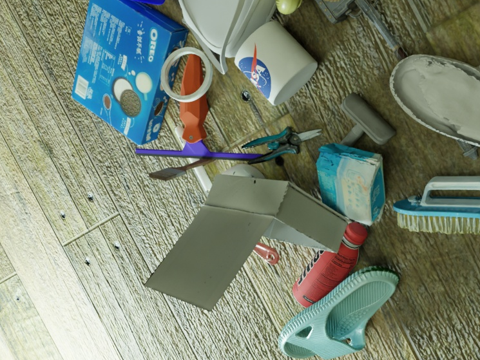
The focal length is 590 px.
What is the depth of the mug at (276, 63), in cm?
91.6
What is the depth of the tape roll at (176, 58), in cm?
100.6
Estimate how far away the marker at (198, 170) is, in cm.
110.7
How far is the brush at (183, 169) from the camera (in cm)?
103.6
